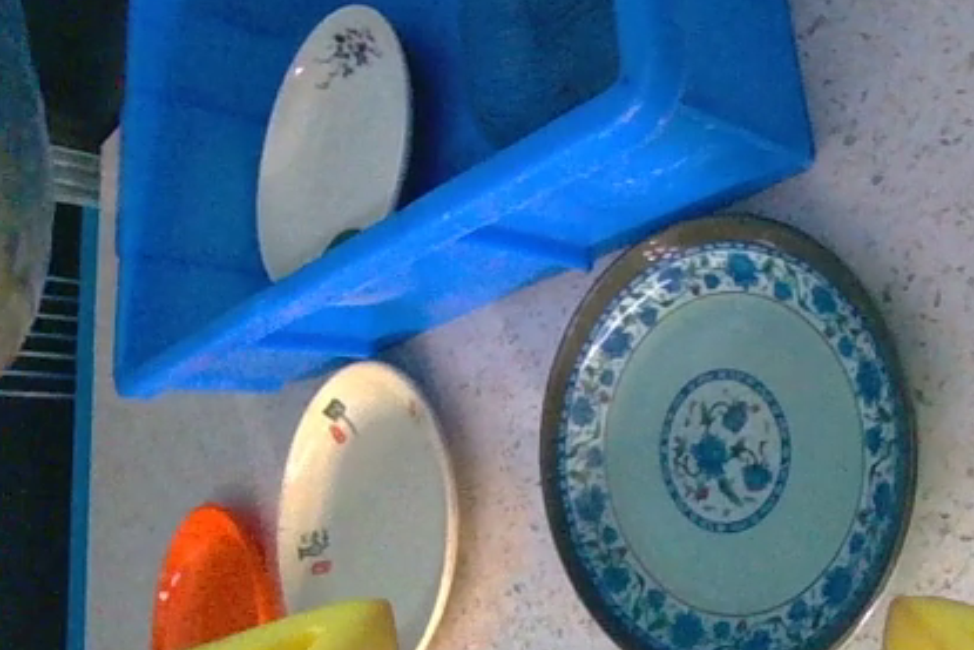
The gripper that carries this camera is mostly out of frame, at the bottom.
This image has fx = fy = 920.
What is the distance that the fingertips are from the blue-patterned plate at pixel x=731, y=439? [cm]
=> 21.3 cm
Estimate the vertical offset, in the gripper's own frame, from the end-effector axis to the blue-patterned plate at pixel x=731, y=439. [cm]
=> 10.2 cm down
